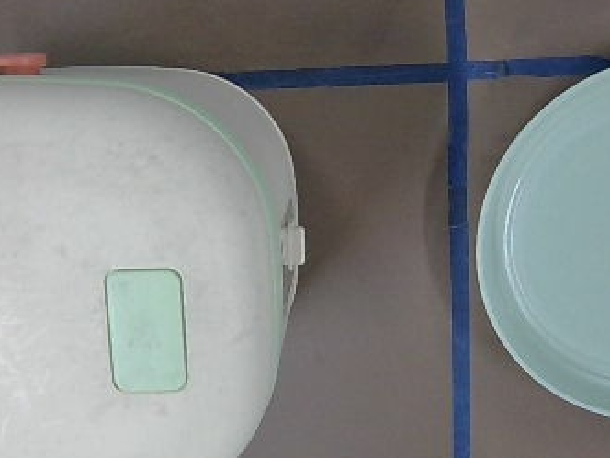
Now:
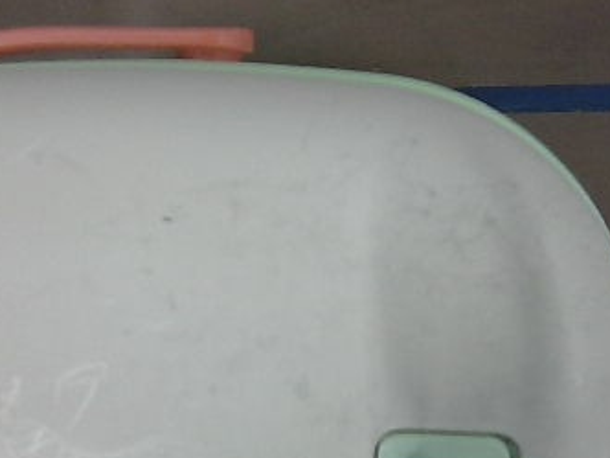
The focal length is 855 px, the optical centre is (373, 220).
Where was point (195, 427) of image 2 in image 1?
[10, 278]
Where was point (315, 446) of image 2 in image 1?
[75, 284]
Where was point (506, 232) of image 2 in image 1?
[168, 167]
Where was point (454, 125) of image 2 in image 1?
[142, 111]
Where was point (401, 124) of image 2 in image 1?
[112, 112]
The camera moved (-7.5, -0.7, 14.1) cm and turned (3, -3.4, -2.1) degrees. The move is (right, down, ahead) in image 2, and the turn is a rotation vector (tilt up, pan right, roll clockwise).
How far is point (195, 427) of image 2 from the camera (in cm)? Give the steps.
Same point in image 1: (10, 278)
Lens distortion: small
With the camera's turn undone = (10, 278) rotated by (-3, 3.4, 2.1) degrees = (64, 309)
Disparity in x = 64 − 195 = -131 px
Pixels from centre = 64 − 373 = -309 px
Depth = (focal length × move right − pixels from centre × move ahead) ÷ disparity = (855 × (-7.5) − (-309) × 14.1) ÷ (-131) = (-6412.5 − (-4356.9)) ÷ (-131) = -2055.6 ÷ (-131) = 15.7 cm
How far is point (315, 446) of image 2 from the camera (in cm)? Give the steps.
Same point in image 1: (75, 284)
Lens distortion: small
With the camera's turn undone = (75, 284) rotated by (-3, 3.4, 2.1) degrees = (127, 318)
Disparity in x = 127 − 315 = -188 px
Pixels from centre = 127 − 373 = -246 px
Depth = (focal length × move right − pixels from centre × move ahead) ÷ disparity = (855 × (-7.5) − (-246) × 14.1) ÷ (-188) = (-6412.5 − (-3468.6)) ÷ (-188) = -2943.9 ÷ (-188) = 15.7 cm
